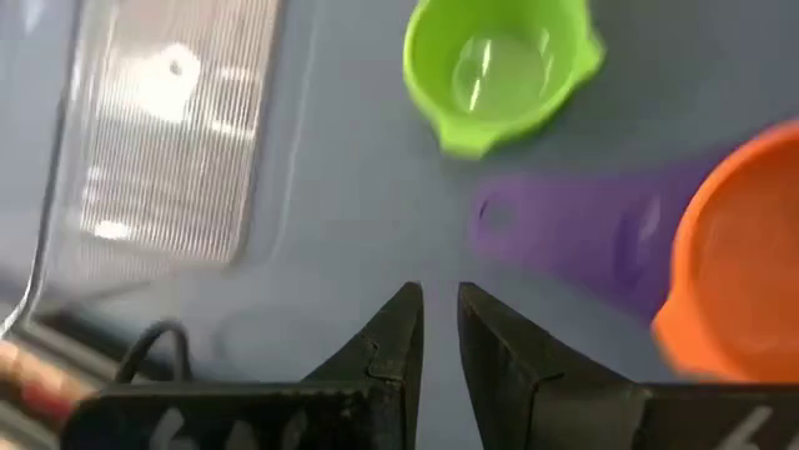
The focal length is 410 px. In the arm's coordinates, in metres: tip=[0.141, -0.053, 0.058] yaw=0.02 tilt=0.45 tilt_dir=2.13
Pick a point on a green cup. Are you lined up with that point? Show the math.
Green cup: at (501, 55)
Going straight down, the gripper lands at: (460, 282)
Offset right in the picture ≈ 0.017 m
Offset up in the picture ≈ 0.093 m
Picture right, in the arm's axes = (cos(yaw), sin(yaw)) = (cos(0.02), sin(0.02)) = (1.000, 0.020)
Picture up, in the arm's axes = (-sin(yaw), cos(yaw)) = (-0.020, 1.000)
Move = offset right · picture right + offset up · picture up = 0.017 · (1.000, 0.020) + 0.093 · (-0.020, 1.000) = (0.015, 0.093) m
Goal = tip + move = (0.141, -0.053) + (0.015, 0.093) = (0.156, 0.040) m
Distance to move = √(0.015² + 0.093²) = 0.094 m
Lined up (within 0.02 m)? 0.094 ≥ 0.02, so no
